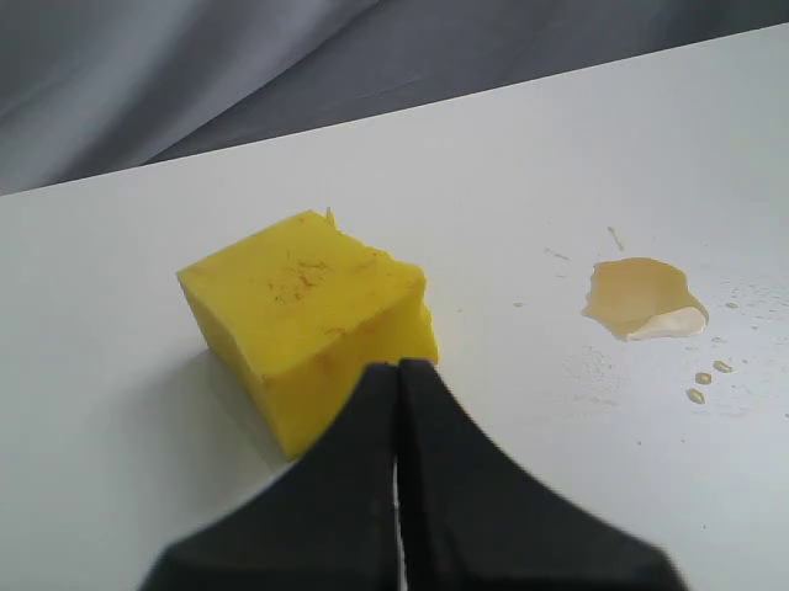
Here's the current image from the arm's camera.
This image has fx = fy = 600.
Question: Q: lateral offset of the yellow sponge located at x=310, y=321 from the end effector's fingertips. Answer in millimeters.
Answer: Left: 43 millimeters

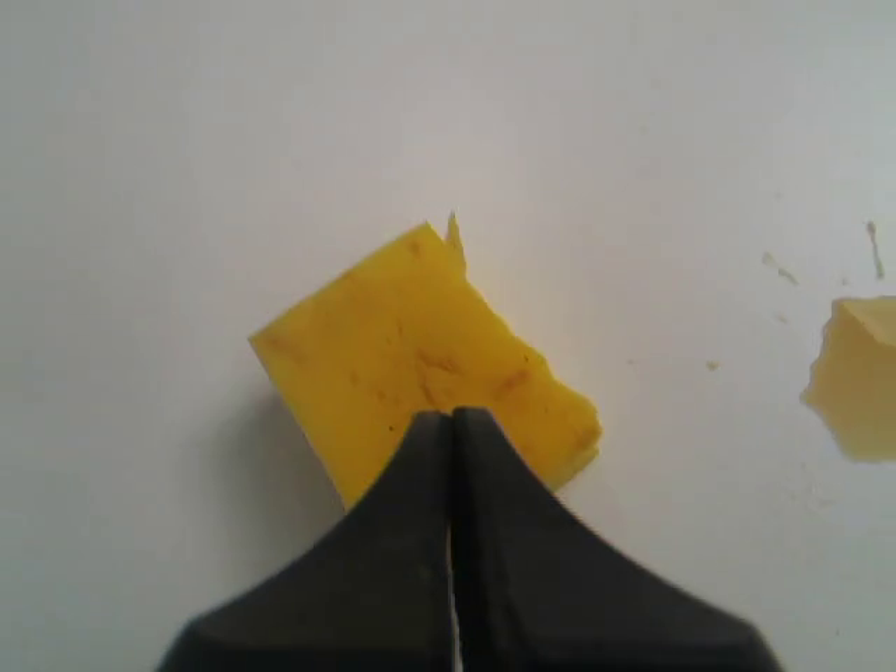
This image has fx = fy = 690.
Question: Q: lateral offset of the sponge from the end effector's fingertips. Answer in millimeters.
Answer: Left: 18 millimeters

